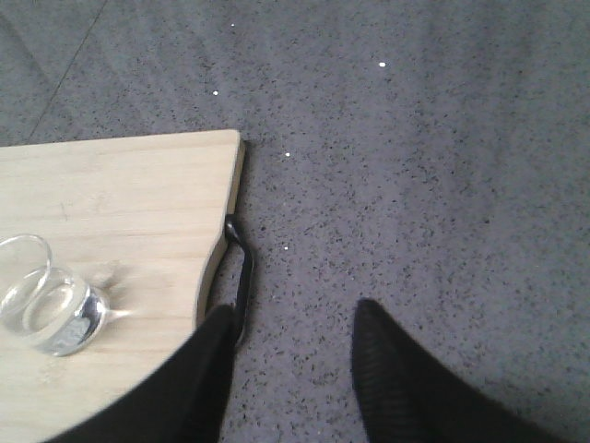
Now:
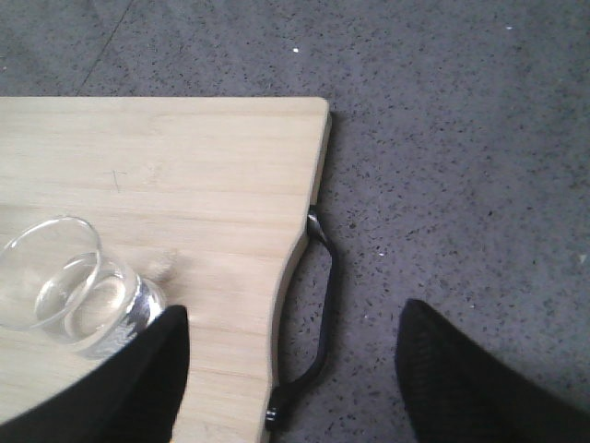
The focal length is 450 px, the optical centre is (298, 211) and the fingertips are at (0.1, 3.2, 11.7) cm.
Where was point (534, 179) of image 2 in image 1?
[398, 179]
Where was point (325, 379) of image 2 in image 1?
[243, 348]
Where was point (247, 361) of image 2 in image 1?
[177, 339]
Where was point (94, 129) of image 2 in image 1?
[43, 171]
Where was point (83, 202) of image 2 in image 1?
[36, 231]
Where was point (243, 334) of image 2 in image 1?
[173, 319]
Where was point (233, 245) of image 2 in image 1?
[164, 252]
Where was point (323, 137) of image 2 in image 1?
[236, 160]
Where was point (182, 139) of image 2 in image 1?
[120, 172]
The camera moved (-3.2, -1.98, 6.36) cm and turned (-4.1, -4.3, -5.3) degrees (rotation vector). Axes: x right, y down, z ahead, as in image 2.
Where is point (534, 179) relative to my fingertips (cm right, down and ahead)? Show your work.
Match in image 1: (398, 179)
Lens distortion: small
Without the rotation = (398, 179) rotated by (4.1, 4.3, 5.3) degrees = (439, 157)
Disparity in x = 439 − 534 = -95 px
Pixels from centre = 439 − 298 = 141 px
Depth = (focal length × move right − pixels from centre × move ahead) ÷ disparity = (450 × (-3.2) − 141 × 6.36) ÷ (-95) = (-1440 − 896.76) ÷ (-95) = -2336.76 ÷ (-95) = 24.6 cm
Right of the camera ≈ 12.7 cm
Down from the camera ≈ -1.7 cm
From the fingertips = (right, down, depth) − fingertips = (12.7, -1.7, 24.6) − (0.1, 3.2, 11.7) = (12.6, -4.9, 12.9) cm
Between the fingers? no
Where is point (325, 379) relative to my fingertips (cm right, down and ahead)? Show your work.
Match in image 1: (243, 348)
Lens distortion: small
Without the rotation = (243, 348) rotated by (4.1, 4.3, 5.3) degrees = (267, 309)
Disparity in y = 309 − 379 = -70 px
Pixels from centre = 309 − 211 = 98 px
Depth = (focal length × move down − pixels from centre × move ahead) ÷ disparity = (450 × (-1.98) − 98 × 6.36) ÷ (-70) = (-891 − 623.28) ÷ (-70) = -1514.28 ÷ (-70) = 21.6 cm
Right of the camera = (x − centre x) × depth ÷ focal length = (325 − 298) × 21.6 ÷ 450 = 1.3 cm
Down from the camera = (y − centre y) × depth ÷ focal length = (379 − 211) × 21.6 ÷ 450 = 8.1 cm
From the fingertips = (right, down, depth) − fingertips = (1.3, 8.1, 21.6) − (0.1, 3.2, 11.7) = (1.2, 4.9, 9.9) cm
Between the fingers? no
